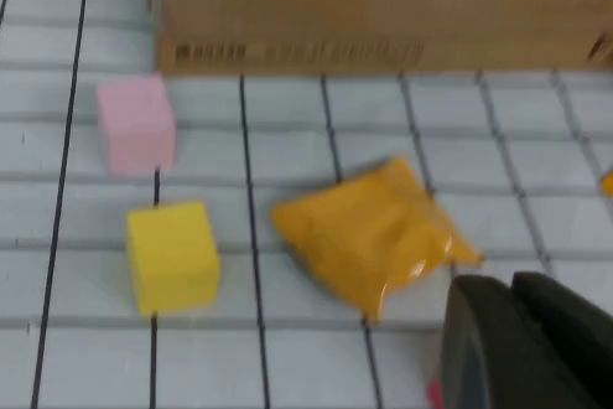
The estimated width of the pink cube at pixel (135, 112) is 36 millimeters.
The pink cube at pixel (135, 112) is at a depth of 369 millimeters.
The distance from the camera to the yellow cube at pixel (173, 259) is 318 millimeters.
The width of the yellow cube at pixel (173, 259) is 37 millimeters.
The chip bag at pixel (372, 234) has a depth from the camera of 343 millimeters.
